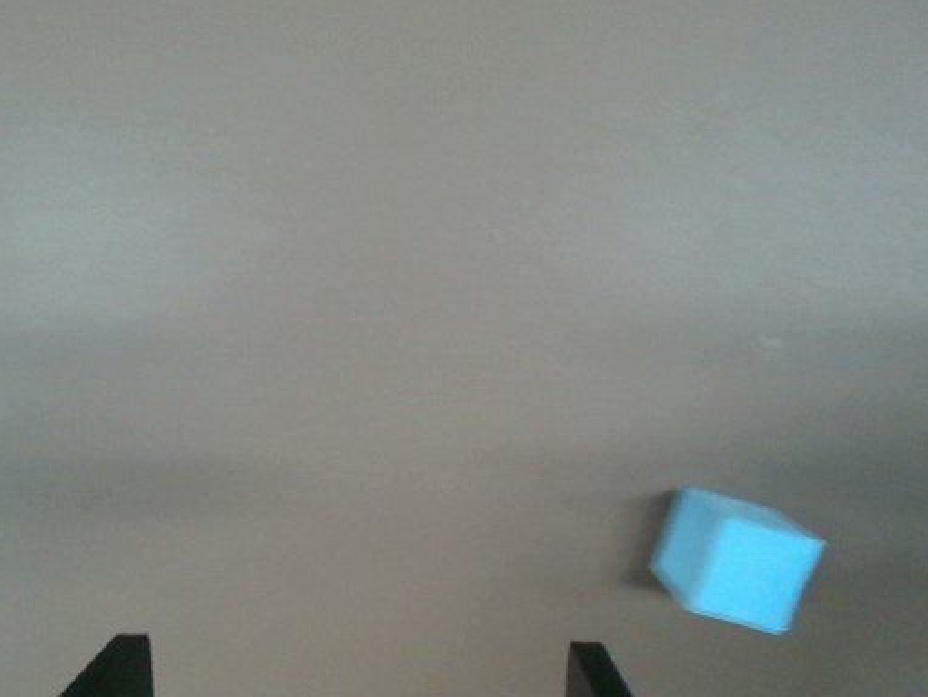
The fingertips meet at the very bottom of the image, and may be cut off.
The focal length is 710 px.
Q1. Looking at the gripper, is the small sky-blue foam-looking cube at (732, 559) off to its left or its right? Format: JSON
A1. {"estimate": "right"}

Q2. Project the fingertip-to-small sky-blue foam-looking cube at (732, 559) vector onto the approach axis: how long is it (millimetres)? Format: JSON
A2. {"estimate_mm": 222}

